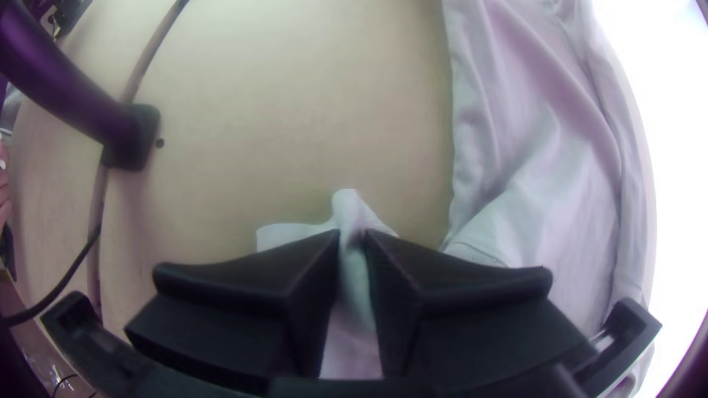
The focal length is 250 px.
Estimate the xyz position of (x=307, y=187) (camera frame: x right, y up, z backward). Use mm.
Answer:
(-25, -10, -132)

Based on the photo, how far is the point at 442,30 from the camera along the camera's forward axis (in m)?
0.179

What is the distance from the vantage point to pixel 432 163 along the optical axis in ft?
0.477

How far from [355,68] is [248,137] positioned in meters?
0.079

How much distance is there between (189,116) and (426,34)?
0.182 meters

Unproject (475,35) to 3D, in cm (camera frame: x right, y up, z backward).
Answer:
(8.5, 9.5, -14.7)

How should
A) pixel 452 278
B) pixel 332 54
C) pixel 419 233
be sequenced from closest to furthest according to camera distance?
pixel 452 278, pixel 419 233, pixel 332 54

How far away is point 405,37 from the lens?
0.556 feet

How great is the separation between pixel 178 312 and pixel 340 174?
0.357 feet

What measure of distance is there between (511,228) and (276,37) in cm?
18.7

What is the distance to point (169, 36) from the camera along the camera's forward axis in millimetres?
146

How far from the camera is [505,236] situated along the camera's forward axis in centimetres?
10.6

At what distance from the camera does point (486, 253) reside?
0.102 m

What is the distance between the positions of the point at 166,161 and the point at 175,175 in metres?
0.013

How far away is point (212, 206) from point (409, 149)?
117 mm

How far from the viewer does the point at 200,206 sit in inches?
4.77

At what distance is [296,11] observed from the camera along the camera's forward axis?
0.164 metres

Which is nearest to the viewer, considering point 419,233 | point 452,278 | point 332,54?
point 452,278

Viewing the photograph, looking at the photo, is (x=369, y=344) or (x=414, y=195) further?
(x=414, y=195)

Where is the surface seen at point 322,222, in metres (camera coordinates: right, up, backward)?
(-0.017, -0.027, -0.129)

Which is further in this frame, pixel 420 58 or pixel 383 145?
pixel 420 58

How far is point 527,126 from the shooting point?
0.149 meters

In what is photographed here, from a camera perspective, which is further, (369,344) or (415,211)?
(415,211)
